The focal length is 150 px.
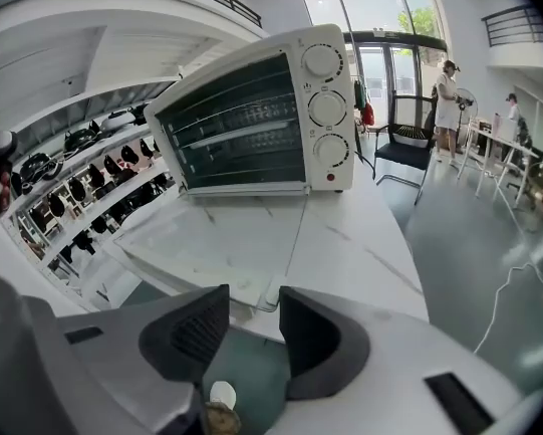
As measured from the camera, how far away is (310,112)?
0.623 feet

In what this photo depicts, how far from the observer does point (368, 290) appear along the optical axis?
13.9 centimetres

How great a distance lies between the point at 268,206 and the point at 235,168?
0.148 m

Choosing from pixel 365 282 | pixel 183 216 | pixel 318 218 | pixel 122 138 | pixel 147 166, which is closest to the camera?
pixel 365 282

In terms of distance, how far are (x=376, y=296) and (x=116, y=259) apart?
485 mm

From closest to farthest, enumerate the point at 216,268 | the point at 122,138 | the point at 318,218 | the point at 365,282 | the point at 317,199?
the point at 365,282 < the point at 216,268 < the point at 318,218 < the point at 317,199 < the point at 122,138

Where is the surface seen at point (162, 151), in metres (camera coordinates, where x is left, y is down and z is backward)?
(0.279, -0.172, -0.315)

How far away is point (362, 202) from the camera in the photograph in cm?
25.2

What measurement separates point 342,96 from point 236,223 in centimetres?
26.1

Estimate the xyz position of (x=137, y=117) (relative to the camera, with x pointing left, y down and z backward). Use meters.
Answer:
(1.212, -0.929, -0.921)

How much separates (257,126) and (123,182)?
2.094 meters

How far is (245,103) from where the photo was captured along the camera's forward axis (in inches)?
9.28

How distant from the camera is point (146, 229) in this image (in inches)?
12.62

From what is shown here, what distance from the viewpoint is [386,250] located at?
0.169 meters

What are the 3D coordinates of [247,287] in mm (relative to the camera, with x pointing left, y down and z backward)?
(19, 58, -117)

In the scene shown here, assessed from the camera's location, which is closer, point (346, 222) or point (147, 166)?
point (346, 222)

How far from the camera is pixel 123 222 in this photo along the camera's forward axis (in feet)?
1.266

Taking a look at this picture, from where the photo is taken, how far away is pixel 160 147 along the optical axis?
0.308 metres

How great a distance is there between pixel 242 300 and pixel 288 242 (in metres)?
0.122

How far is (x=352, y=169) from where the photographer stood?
0.743 feet

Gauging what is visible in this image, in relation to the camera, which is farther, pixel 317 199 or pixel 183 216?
pixel 183 216

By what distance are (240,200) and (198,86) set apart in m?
0.248

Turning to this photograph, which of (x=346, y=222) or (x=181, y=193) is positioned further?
(x=181, y=193)
